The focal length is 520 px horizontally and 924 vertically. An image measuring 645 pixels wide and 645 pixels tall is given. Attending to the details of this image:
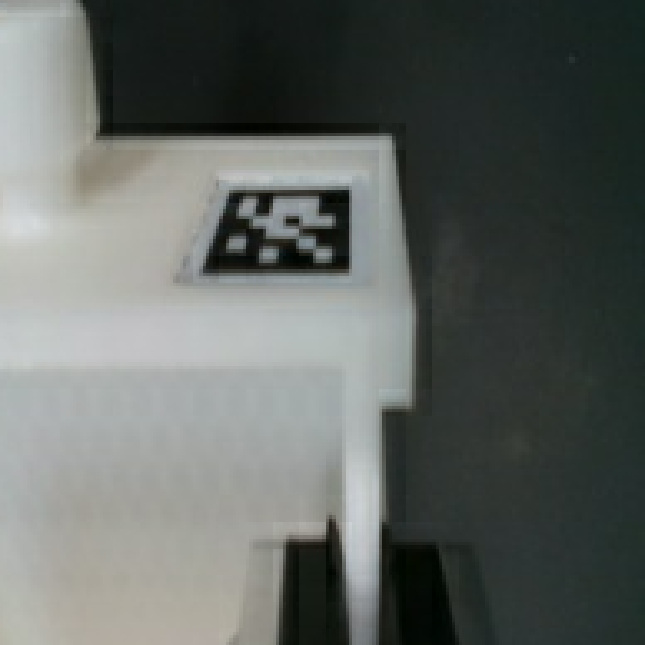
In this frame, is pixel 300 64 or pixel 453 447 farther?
pixel 453 447

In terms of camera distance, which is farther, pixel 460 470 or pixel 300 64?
pixel 460 470

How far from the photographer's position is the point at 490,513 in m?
0.181

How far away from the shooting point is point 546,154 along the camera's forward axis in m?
0.146

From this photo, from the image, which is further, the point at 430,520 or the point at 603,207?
the point at 430,520

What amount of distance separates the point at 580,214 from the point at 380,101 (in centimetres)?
6.1

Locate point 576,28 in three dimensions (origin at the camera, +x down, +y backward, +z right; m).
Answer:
(-0.044, -0.137, 0.067)

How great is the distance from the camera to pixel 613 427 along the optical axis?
6.65 inches

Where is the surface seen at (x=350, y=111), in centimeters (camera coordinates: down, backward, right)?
(-3.3, -14.6, 0.8)

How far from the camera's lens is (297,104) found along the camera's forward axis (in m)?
0.147

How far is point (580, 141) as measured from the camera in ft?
0.476

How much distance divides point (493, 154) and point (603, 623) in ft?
0.368

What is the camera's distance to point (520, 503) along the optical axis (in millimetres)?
179

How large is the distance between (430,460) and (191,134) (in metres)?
0.096

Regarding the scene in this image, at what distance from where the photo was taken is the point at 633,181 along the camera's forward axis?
0.483 ft

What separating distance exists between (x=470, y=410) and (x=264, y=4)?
9.5 cm

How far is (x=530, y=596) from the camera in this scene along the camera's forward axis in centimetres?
19.0

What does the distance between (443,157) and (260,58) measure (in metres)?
0.054

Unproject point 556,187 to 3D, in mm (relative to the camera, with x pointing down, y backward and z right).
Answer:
(-22, -149, 67)

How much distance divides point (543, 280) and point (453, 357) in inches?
1.16

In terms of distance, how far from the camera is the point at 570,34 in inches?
5.42
